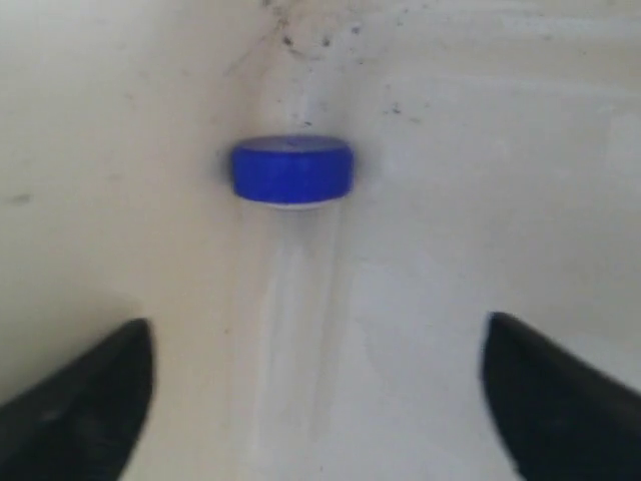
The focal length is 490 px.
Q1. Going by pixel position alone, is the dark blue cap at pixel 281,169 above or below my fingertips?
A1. above

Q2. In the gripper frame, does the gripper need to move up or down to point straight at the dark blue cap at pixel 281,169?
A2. up

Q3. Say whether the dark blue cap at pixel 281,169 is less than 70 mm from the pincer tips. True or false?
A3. true

